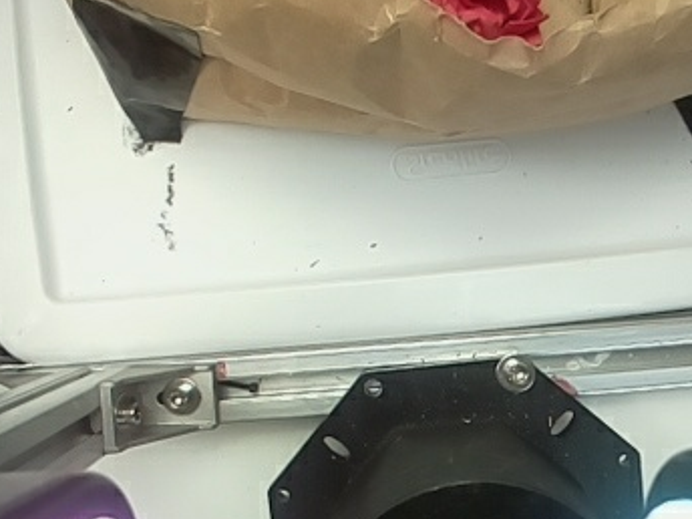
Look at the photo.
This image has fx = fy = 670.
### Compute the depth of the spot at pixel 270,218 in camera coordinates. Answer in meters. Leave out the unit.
0.282

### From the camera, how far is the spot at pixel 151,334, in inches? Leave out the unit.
10.9

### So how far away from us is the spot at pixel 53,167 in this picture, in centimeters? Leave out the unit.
28.3

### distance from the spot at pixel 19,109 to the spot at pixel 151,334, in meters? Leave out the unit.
0.111

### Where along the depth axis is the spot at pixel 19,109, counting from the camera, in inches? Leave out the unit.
11.2

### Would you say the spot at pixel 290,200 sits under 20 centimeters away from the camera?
No

